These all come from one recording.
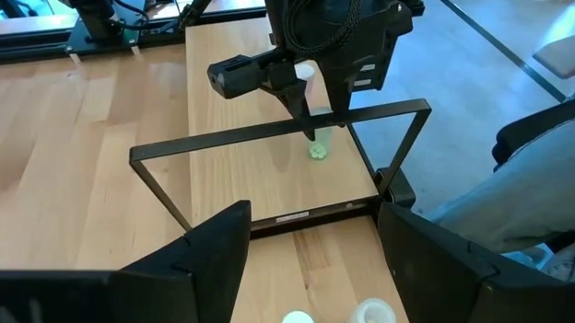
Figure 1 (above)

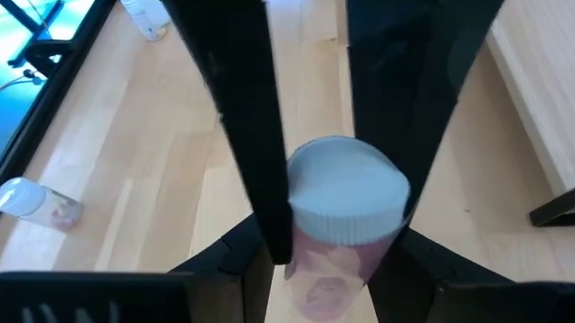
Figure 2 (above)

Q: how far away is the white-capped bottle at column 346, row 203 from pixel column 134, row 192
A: Just about 0.308 m.
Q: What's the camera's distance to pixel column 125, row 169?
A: The depth is 0.333 m.
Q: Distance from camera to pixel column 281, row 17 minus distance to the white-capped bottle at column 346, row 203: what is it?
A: It's 0.353 m deeper.
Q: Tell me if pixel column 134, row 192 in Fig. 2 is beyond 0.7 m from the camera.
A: no
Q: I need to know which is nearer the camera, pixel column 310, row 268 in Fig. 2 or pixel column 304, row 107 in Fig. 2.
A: I'd say pixel column 310, row 268 in Fig. 2.
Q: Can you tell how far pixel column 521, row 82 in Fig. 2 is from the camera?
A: Roughly 0.230 m.
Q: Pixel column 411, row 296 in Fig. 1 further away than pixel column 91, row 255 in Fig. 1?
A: no
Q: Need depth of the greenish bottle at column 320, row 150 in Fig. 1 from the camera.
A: I'd say 0.359 m.
